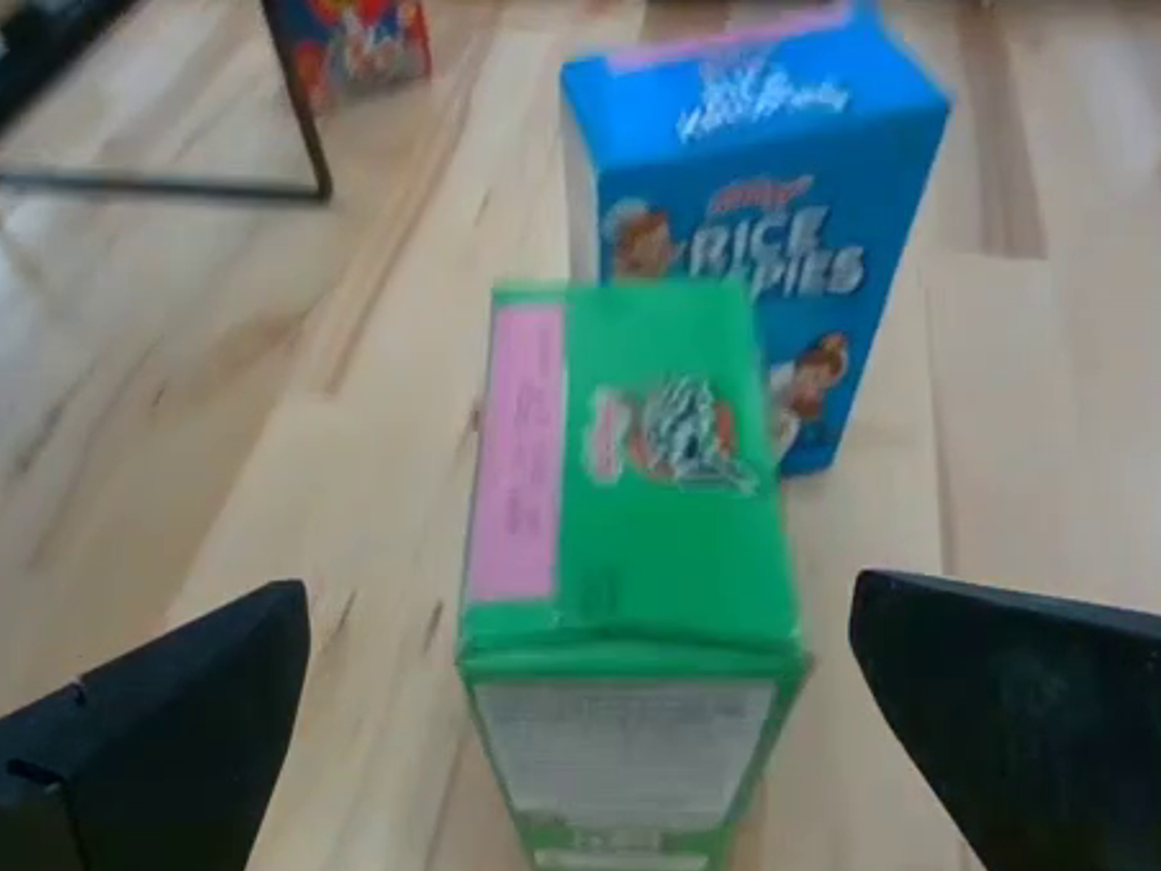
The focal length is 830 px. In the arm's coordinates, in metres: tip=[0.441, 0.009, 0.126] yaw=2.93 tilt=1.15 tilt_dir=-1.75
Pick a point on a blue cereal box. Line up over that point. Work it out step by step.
Blue cereal box: pixel (753, 137)
Where the gripper would land: (578, 616)
Offset right in the image ≈ 0.042 m
Offset up in the image ≈ 0.097 m
Image right, in the arm's axes = (cos(yaw), sin(yaw)) = (cos(2.93), sin(2.93)) = (-0.978, 0.210)
Image up, in the arm's axes = (-sin(yaw), cos(yaw)) = (-0.210, -0.978)
Move = offset right × image right + offset up × image up = 0.042 × (-0.978, 0.210) + 0.097 × (-0.210, -0.978) = (-0.061, -0.086) m
Goal = tip + move = (0.441, 0.009) + (-0.061, -0.086) = (0.380, -0.077) m
Distance to move = √((-0.061)² + (-0.086)²) = 0.105 m
Lined up before moving (within 0.02 m)? 0.105 ≥ 0.02, so no
